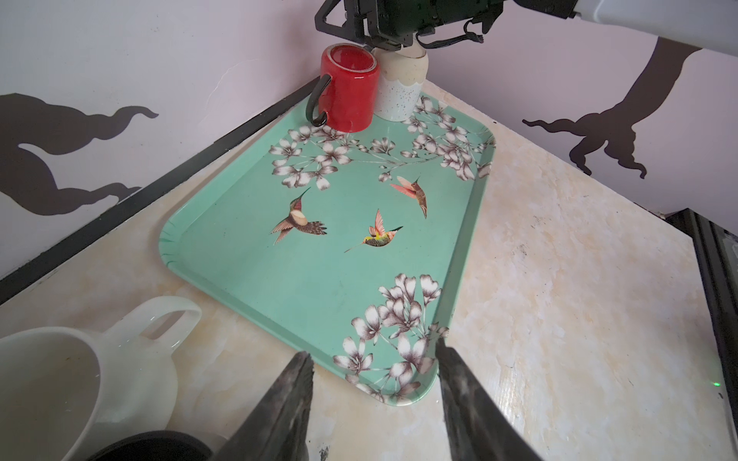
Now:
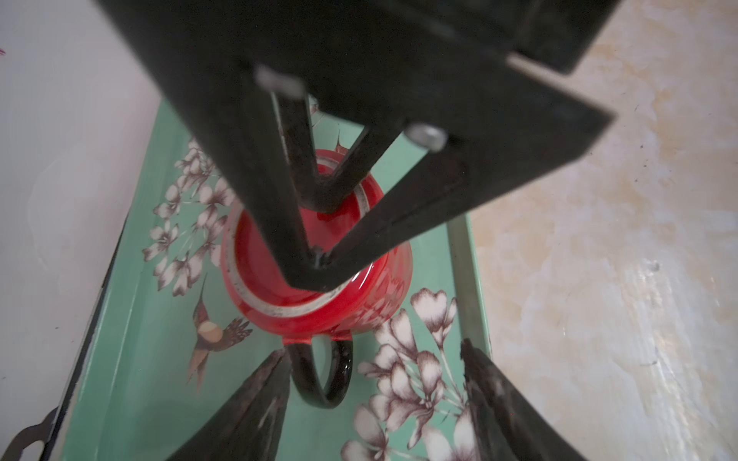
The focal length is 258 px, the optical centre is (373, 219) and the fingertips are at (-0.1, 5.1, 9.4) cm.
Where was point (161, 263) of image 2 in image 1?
[280, 161]
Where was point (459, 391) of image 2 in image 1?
[425, 328]
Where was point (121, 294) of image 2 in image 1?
[243, 162]
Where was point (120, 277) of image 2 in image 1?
[249, 154]
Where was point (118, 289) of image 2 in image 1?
[243, 160]
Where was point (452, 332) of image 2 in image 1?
[433, 302]
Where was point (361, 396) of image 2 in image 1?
[375, 301]
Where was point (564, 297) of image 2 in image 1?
[488, 320]
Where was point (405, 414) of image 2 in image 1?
[394, 322]
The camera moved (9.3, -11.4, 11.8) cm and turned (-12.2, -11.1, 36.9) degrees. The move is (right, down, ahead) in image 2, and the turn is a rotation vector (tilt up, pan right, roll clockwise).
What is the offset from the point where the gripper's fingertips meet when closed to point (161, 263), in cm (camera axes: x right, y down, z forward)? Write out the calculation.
In image 1: (280, 161)
Lens distortion: small
Without the rotation = (280, 161) rotated by (12.2, 11.1, -36.9) degrees = (295, 162)
Disparity in x = 295 - 161 = 134 px
Pixels from centre = 295 - 373 = -78 px
Depth = (focal length * move right - pixels from centre * move ahead) / disparity = (258 * 9.3 - (-78) * 11.8) / 134 = (2399.4 - (-920.4)) / 134 = 3319.8 / 134 = 24.8 cm
Right of the camera ~ -20.4 cm
Down from the camera ~ 3.9 cm
From the fingertips = (right, down, depth) - fingertips = (-20.4, 3.9, 24.8) - (-0.1, 5.1, 9.4) = (-20.3, -1.2, 15.4) cm
Between the fingers? no
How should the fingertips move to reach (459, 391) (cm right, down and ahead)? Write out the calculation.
In image 1: (425, 328)
Lens distortion: small
Without the rotation = (425, 328) rotated by (12.2, 11.1, -36.9) degrees = (514, 208)
Disparity in y = 208 - 391 = -183 px
Pixels from centre = 208 - 219 = -11 px
Depth = (focal length * move down - pixels from centre * move ahead) / disparity = (258 * (-11.4) - (-11) * 11.8) / (-183) = (-2941.2 - (-129.8)) / (-183) = -2811.4 / (-183) = 15.4 cm
Right of the camera ~ 5.2 cm
Down from the camera ~ 9.6 cm
From the fingertips = (right, down, depth) - fingertips = (5.2, 9.6, 15.4) - (-0.1, 5.1, 9.4) = (5.3, 4.5, 6.0) cm
Between the fingers? no
